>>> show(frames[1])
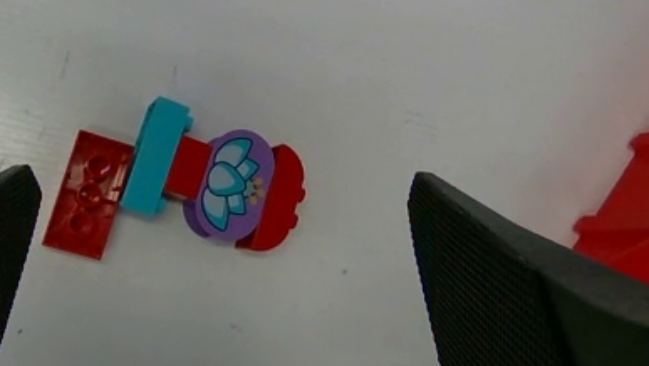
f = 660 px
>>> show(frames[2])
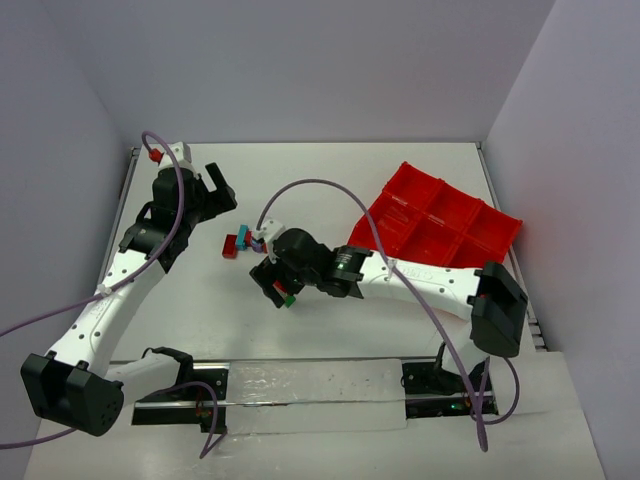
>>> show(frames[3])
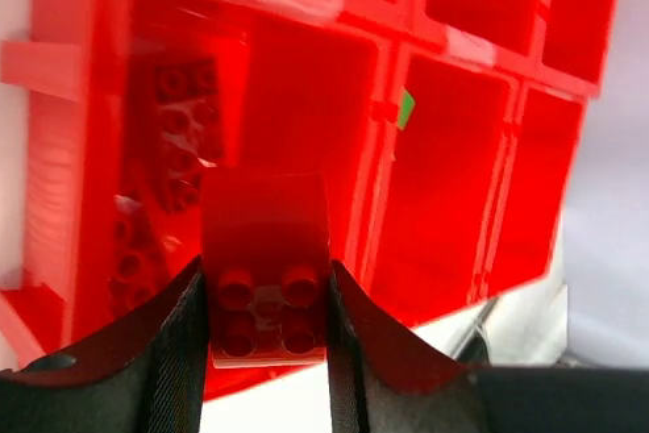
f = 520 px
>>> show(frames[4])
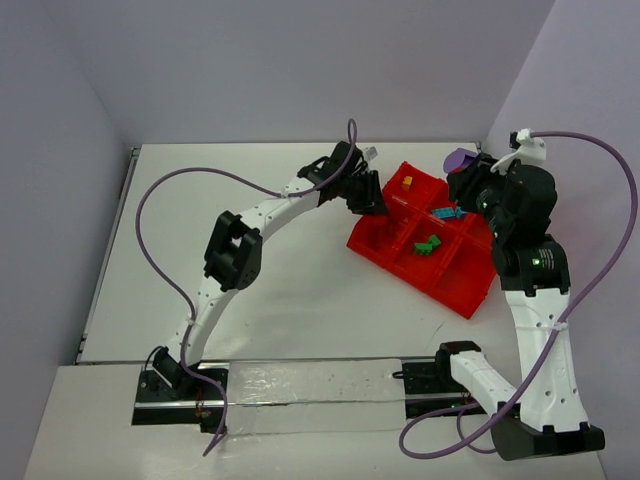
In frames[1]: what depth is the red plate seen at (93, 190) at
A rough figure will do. 356 millimeters
